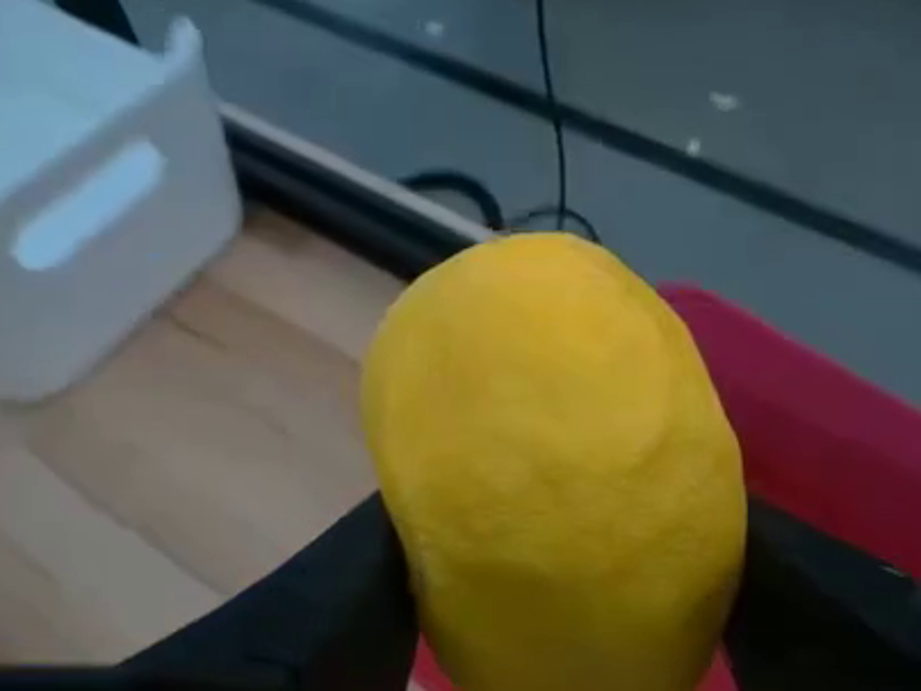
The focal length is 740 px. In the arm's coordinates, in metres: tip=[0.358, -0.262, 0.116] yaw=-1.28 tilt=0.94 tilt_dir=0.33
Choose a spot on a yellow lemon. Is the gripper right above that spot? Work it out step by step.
Yellow lemon: at (555, 489)
Going straight down, the gripper lands at: (570, 515)
Error right in the image ~ -0.003 m
Error up in the image ~ -0.011 m (measured parallel to the ground, though from here the point appears above the landing spot)
Image right, in the arm's axes = (cos(yaw), sin(yaw)) = (cos(-1.28), sin(-1.28)) = (0.287, -0.958)
Image up, in the arm's axes = (-sin(yaw), cos(yaw)) = (0.958, 0.287)
Move = error right * image right + error up * image up = -0.003 * (0.287, -0.958) + (-0.011) * (0.958, 0.287) = (-0.011, 0.000) m
New position = tip + move = (0.358, -0.262) + (-0.011, 0.000) = (0.347, -0.262) m
Distance to move = sqrt((-0.011)**2 + 0.000**2) = 0.011 m
Lined up (within 0.02 m)? 0.011 < 0.02, so yes
